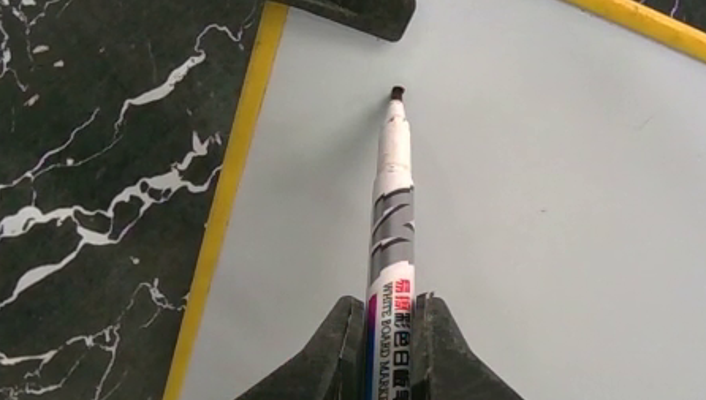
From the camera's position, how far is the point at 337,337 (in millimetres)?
114

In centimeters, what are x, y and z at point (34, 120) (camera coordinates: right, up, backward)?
(-16.2, 4.0, -37.1)

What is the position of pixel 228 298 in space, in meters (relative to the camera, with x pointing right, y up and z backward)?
(-0.042, -0.034, -0.241)

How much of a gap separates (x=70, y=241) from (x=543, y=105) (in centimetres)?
26.5

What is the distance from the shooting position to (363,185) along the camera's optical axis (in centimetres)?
20.9

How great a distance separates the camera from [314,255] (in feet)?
0.744

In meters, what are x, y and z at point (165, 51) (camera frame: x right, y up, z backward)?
(-0.101, 0.081, -0.392)

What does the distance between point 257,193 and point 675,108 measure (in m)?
0.124

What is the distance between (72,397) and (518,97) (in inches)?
10.67

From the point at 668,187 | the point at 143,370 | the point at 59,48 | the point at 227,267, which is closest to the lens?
the point at 668,187

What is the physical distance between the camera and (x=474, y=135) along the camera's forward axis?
0.645 ft

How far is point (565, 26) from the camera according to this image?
174 millimetres

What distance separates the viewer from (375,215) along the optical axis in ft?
0.516

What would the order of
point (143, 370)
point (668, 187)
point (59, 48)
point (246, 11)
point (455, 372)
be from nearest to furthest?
point (455, 372) → point (668, 187) → point (143, 370) → point (59, 48) → point (246, 11)

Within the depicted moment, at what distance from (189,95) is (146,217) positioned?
7.1cm

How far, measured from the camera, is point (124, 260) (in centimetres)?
36.4

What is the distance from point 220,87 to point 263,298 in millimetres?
186

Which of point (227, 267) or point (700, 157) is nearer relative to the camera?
point (700, 157)

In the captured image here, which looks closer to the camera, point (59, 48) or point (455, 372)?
point (455, 372)

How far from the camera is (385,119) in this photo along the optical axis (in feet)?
0.619

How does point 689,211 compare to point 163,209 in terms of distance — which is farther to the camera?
point 163,209

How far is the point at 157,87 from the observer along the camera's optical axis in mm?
387

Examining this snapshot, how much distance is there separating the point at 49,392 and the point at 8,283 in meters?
0.057
